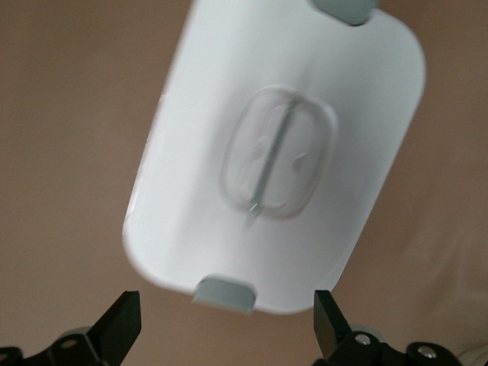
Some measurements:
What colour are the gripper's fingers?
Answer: Black
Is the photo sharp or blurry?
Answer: Somewhat blurry
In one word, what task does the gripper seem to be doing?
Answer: Grasping
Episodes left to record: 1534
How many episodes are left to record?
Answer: 1534 episodes
Tell me the gap between the fingertips and the lid at pixel 305,85. Give it in meters.
Answer: 0.205
